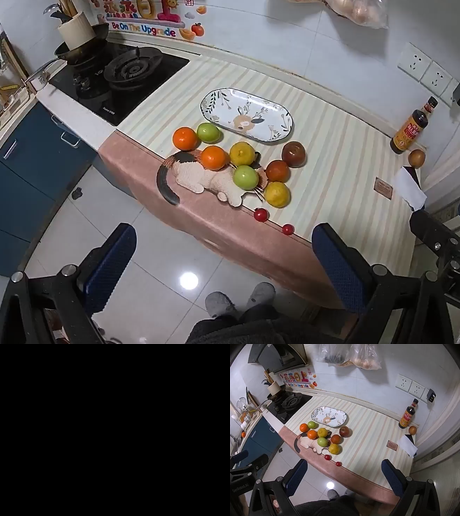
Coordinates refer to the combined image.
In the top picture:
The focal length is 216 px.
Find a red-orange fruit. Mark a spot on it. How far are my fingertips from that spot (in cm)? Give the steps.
Where the fingertips would meet: at (222, 218), depth ≈ 13.1 cm
Red-orange fruit: at (277, 170), depth ≈ 49.1 cm
Ahead = object depth − fingertip depth = 49.1 − 13.1 = 36.0 cm
Right of the fingertips ≈ 12.6 cm
Down from the fingertips ≈ -1.5 cm
Total distance = √(ahead² + right² + down²) = √(36.0² + 12.6² + (-1.5)²) = 38.2 cm
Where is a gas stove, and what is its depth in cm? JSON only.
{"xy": [123, 74], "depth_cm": 73.9}
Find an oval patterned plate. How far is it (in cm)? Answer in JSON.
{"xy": [246, 115], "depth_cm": 63.3}
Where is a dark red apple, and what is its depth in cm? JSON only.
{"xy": [293, 153], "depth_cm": 51.1}
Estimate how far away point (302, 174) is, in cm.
53.8
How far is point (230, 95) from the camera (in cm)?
66.7
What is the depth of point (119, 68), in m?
0.758
